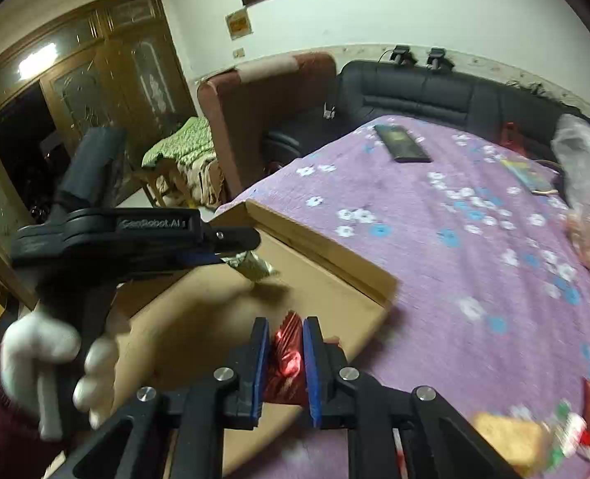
What's the length of the vector from the red foil snack at pixel column 286, row 356 to the tablecloth at pixel column 453, row 239?
(a) 16.4 centimeters (b) 24.0 centimeters
Answer: (b)
Along the camera's optical axis, how much farther is the surface at column 360, row 105 than the packet at pixel column 252, row 265?
(a) 597.8 centimeters (b) 111.5 centimeters (c) 341.5 centimeters (d) 195.1 centimeters
Answer: (b)
Less than 20 centimeters from the camera: is that where the red foil snack at pixel column 286, row 356 is?
(a) No (b) Yes
Answer: (b)
Depth to the tablecloth at pixel column 453, row 239, please.
(a) 25.0 centimeters (b) 16.0 centimeters
Answer: (a)
